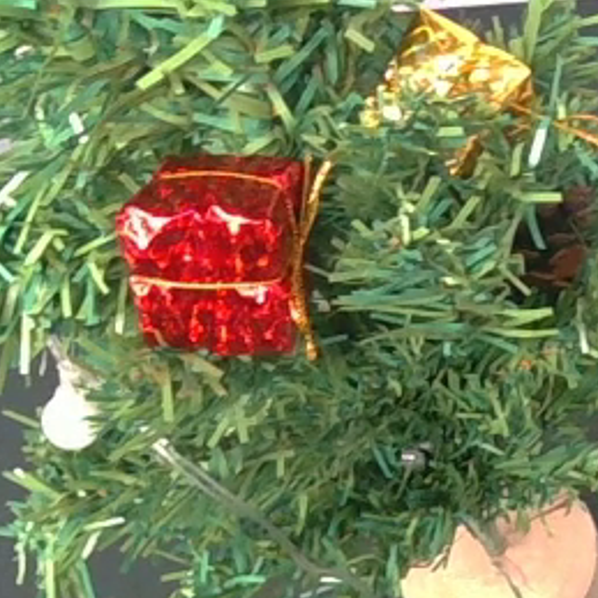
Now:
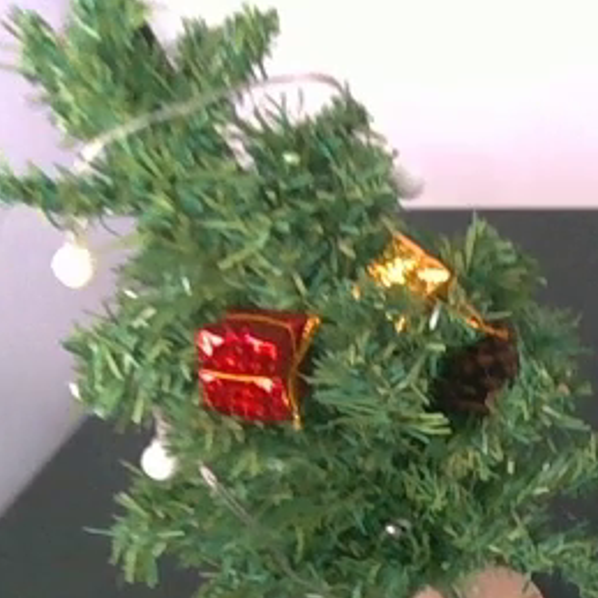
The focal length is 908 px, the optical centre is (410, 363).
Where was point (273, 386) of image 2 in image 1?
[270, 294]
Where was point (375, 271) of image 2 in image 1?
[398, 77]
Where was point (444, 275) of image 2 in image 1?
[521, 74]
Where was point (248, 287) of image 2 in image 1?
[190, 119]
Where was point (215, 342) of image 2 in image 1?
[155, 226]
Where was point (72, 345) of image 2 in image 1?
out of view
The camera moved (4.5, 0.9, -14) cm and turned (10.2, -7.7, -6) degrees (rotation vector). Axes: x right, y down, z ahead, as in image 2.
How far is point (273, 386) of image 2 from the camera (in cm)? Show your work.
Match in image 1: (270, 294)
Lens distortion: small
Corrected for the turn = (270, 294) rotated by (-10.2, 7.7, 6) degrees = (393, 448)
Parallax in x = 393 - 273 = 120 px
Pixels from centre = 393 - 410 = -17 px
Depth = (focal length × move right - pixels from centre × move ahead) / parallax = (908 × 4.5 - (-17) × (-14)) / 120 = (4086 - 238) / 120 = 3848 / 120 = 32.1 cm
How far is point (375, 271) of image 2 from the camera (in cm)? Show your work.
Match in image 1: (398, 77)
Lens distortion: small
Corrected for the turn = (398, 77) rotated by (-10.2, 7.7, 6) degrees = (540, 252)
Parallax in x = 540 - 375 = 165 px
Pixels from centre = 540 - 410 = 130 px
Depth = (focal length × move right - pixels from centre × move ahead) / parallax = (908 × 4.5 - 130 × (-14)) / 165 = (4086 - (-1820)) / 165 = 5906 / 165 = 35.8 cm
